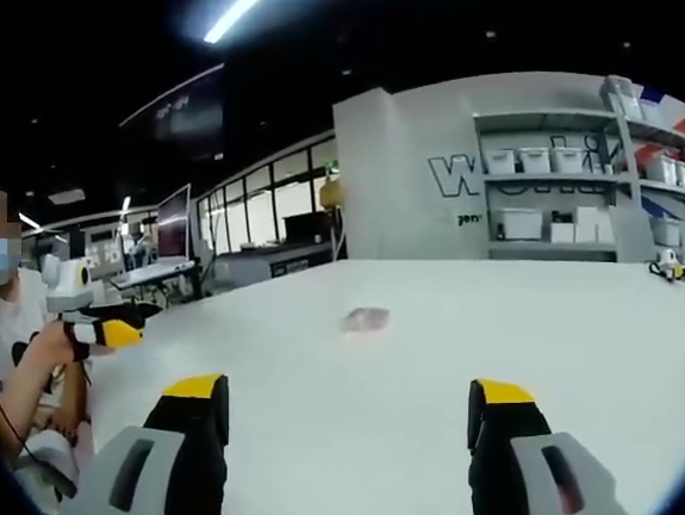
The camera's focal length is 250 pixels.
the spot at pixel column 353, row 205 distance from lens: 3.00 meters
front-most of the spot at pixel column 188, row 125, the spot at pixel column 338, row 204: the spot at pixel column 188, row 125
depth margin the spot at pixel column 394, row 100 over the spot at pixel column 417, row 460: 2.51 meters
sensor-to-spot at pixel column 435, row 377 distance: 0.27 meters
